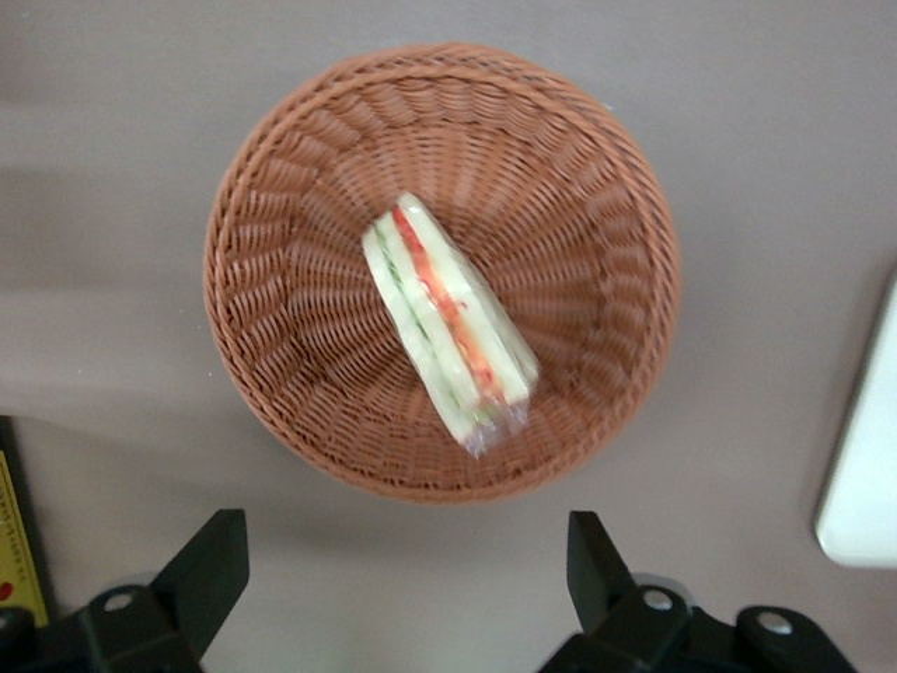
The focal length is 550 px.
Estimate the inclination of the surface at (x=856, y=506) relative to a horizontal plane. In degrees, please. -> 1 degree
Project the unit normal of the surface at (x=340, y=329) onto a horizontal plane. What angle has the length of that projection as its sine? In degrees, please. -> 7 degrees
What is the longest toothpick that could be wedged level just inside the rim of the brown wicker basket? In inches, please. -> 11 inches
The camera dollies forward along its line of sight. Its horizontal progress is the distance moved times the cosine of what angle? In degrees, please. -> 69 degrees
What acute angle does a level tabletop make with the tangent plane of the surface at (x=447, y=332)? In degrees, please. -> 41 degrees
